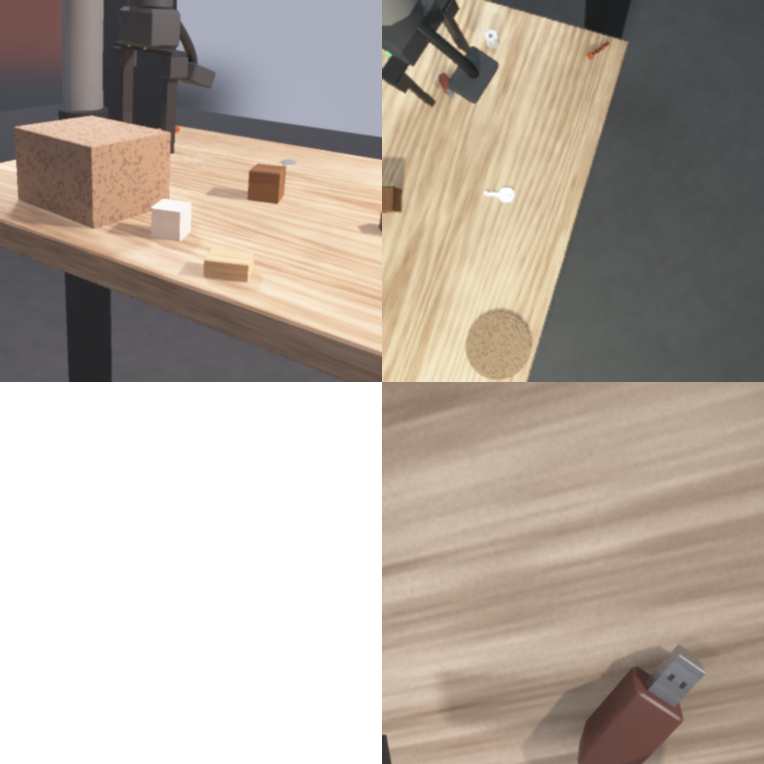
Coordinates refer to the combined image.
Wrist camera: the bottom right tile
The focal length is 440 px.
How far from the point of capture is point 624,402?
9.5cm

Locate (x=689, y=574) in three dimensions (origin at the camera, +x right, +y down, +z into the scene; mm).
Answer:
(28, 0, 105)

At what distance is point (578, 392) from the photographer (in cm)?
9.5

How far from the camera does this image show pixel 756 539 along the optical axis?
0.331ft

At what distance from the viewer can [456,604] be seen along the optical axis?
0.111 m

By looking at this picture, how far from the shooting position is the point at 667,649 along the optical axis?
0.111 metres

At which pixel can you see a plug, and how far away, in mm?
(637, 716), 103 mm

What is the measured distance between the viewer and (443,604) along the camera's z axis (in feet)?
0.367

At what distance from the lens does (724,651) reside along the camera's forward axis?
0.110m

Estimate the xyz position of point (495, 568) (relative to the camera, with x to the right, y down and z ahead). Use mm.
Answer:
(-19, -1, 108)

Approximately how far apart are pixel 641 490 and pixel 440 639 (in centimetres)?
6.3

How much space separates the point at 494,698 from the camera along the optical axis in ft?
0.390
